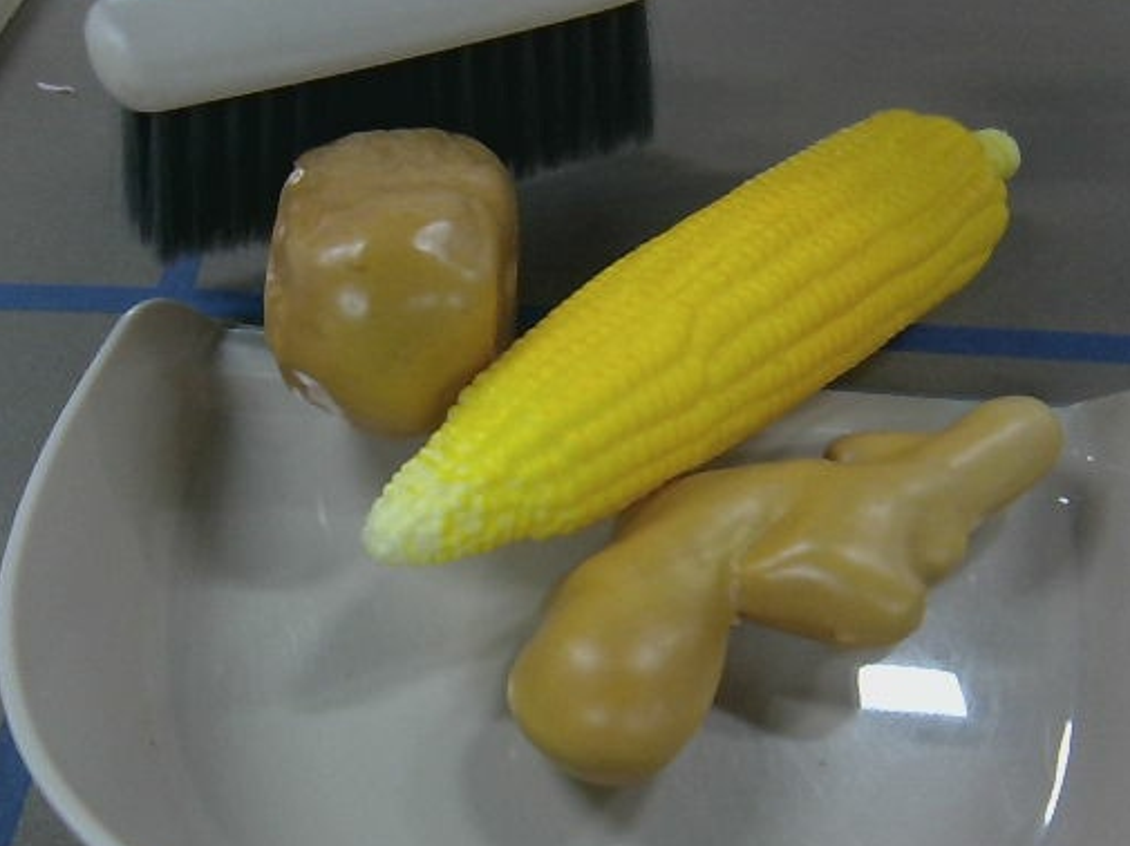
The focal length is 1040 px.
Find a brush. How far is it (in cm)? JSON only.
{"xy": [236, 74], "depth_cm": 20.6}
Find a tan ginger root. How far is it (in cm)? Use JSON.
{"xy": [826, 547], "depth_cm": 19.2}
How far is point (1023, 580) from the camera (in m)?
0.229
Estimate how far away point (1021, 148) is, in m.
0.312
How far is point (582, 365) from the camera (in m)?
0.205
